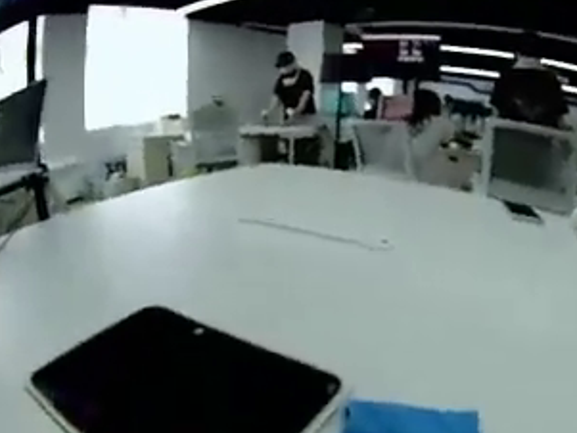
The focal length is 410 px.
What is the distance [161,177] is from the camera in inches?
204.26

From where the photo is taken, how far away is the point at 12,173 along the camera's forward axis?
0.914 metres

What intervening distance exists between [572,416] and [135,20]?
21.671ft

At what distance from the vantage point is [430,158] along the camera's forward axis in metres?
2.647

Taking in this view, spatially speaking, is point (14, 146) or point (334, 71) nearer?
point (14, 146)

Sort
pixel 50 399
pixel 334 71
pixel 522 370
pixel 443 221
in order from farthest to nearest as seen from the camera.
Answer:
pixel 334 71 > pixel 443 221 > pixel 522 370 > pixel 50 399

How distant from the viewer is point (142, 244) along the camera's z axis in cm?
62.0

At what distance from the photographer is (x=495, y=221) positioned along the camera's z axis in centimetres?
78.4

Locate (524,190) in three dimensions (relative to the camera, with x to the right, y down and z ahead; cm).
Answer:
(108.4, -17.7, 167.7)

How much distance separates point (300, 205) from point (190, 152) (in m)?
3.289

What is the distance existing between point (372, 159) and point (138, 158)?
365.6cm

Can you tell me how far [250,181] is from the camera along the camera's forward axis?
113.1cm

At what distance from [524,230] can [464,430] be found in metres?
0.654

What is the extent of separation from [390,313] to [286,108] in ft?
16.109

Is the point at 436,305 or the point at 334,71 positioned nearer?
the point at 436,305

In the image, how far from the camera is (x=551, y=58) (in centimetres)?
498.4

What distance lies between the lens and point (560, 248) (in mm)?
642

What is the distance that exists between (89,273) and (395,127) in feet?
6.680

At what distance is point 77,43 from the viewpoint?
4773 mm

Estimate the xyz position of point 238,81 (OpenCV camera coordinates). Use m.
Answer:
(-0.903, -2.476, 7.025)

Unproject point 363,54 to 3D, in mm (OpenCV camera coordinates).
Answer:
(579, -1383, 3169)

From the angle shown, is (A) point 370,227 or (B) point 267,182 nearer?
(A) point 370,227

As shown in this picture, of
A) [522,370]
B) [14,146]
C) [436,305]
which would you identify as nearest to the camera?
[522,370]
